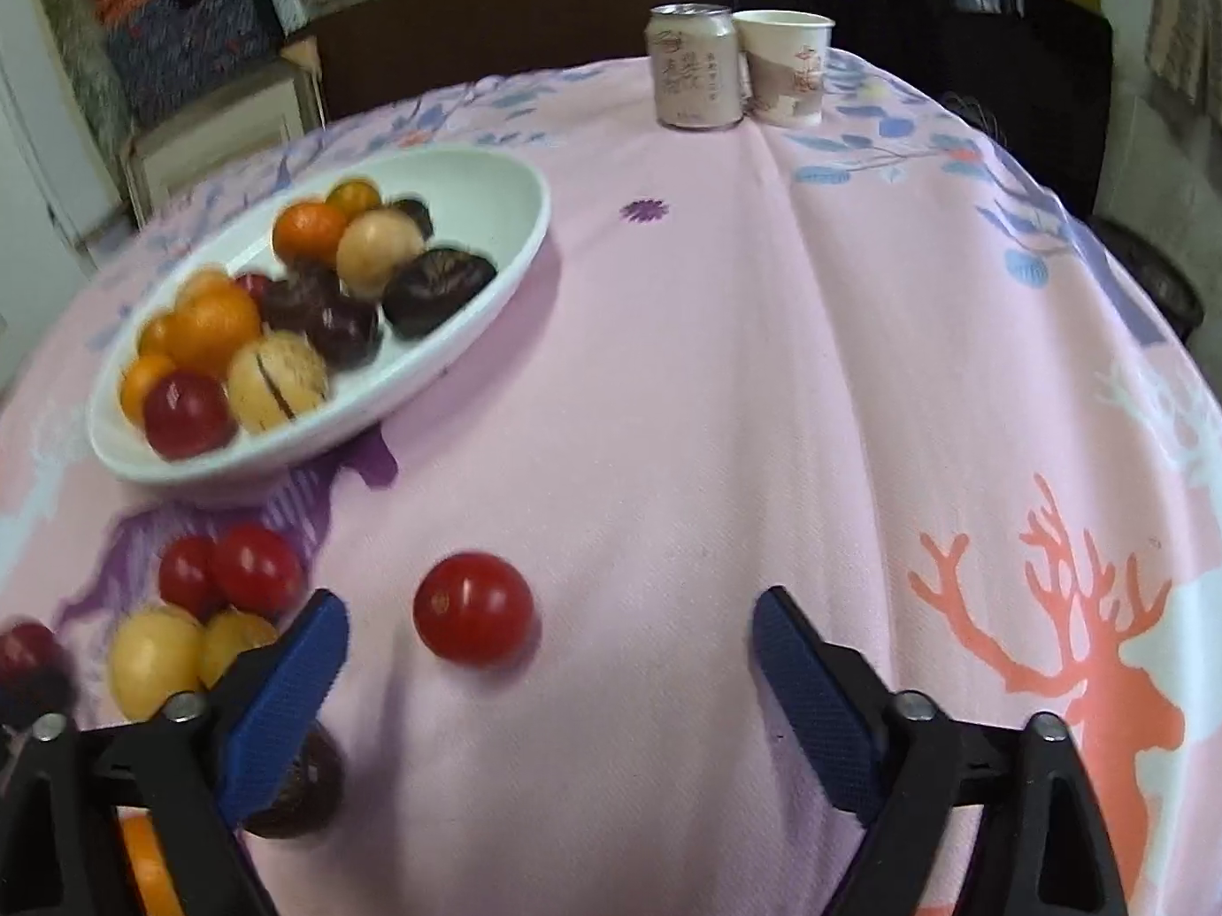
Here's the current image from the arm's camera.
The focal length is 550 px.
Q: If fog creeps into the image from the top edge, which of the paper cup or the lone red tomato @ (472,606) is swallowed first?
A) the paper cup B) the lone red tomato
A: A) the paper cup
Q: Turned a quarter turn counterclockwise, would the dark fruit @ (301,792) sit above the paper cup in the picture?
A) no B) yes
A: A) no
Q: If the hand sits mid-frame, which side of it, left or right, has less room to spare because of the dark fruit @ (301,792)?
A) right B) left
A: B) left
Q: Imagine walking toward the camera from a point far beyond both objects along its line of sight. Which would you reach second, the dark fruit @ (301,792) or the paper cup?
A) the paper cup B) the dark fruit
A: B) the dark fruit
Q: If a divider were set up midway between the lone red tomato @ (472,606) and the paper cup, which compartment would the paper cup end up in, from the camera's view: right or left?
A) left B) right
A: B) right
